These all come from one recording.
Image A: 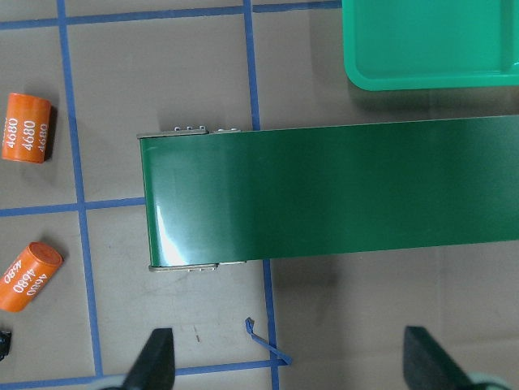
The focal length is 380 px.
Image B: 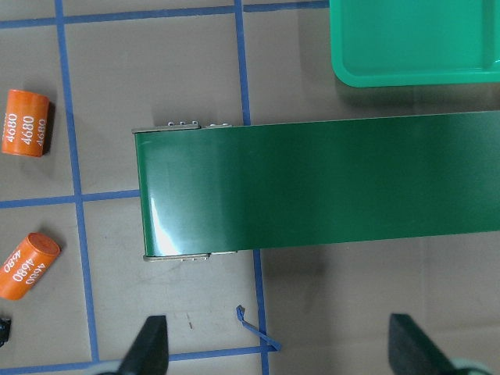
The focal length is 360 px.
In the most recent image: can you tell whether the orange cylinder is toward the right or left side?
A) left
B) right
A
